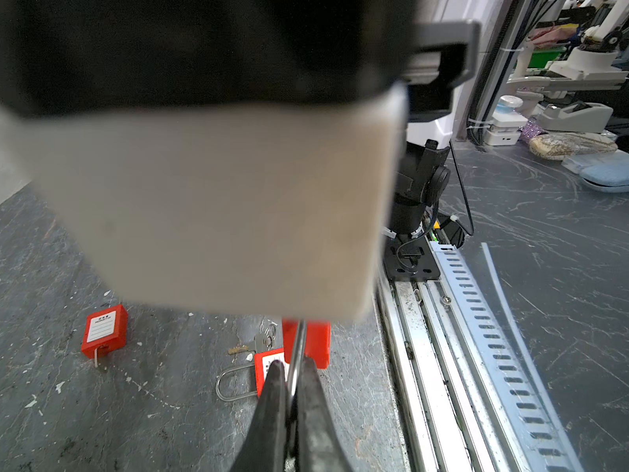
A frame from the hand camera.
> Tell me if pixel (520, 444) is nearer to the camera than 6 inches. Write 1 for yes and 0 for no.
0
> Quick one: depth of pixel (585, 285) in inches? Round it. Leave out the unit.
15
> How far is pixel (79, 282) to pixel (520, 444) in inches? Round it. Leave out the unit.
21
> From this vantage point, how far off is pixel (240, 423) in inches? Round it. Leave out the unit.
10
